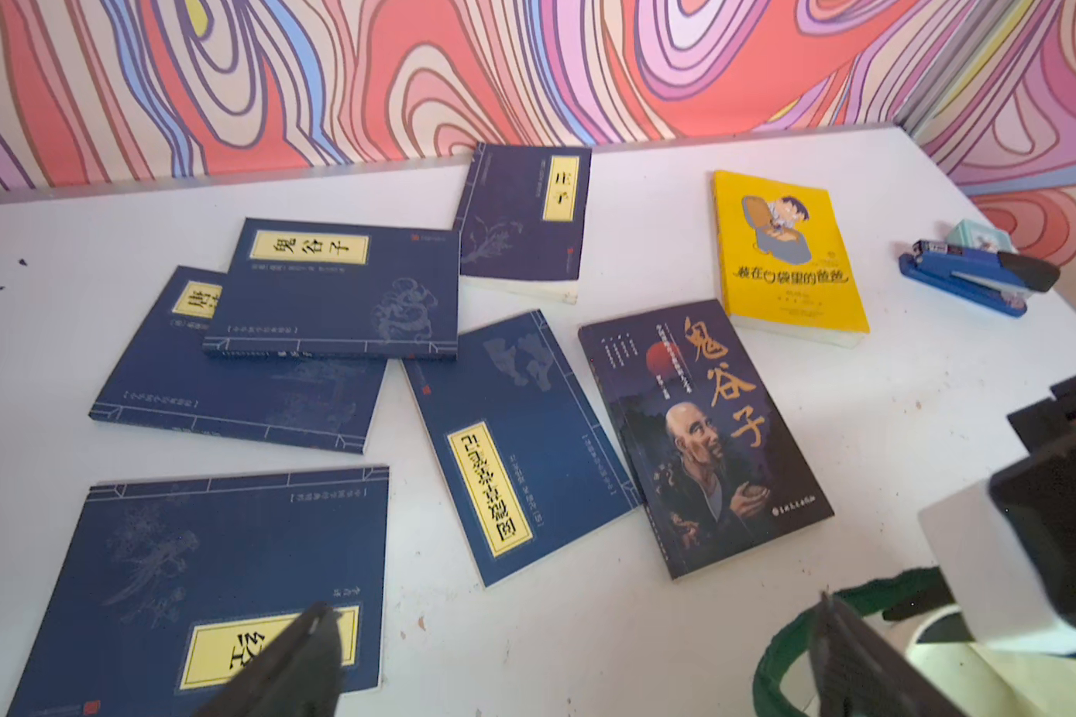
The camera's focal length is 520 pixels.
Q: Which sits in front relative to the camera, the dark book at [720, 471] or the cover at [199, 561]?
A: The cover.
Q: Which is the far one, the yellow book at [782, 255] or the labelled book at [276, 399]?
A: The yellow book.
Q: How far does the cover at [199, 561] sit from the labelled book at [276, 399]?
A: About 10.9 cm.
